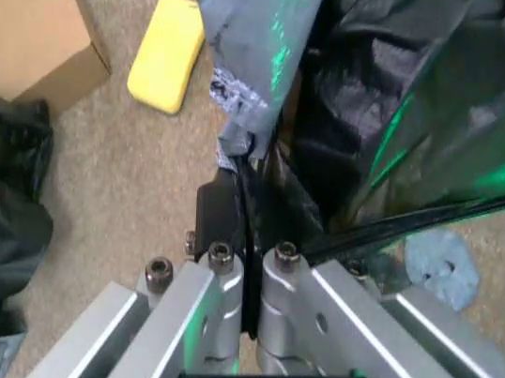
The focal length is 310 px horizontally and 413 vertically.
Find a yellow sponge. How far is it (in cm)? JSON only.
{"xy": [168, 51], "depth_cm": 37.2}
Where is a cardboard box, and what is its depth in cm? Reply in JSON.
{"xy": [14, 36], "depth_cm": 37.1}
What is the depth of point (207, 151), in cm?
36.3
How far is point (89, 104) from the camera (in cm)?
39.9
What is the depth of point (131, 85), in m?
0.371
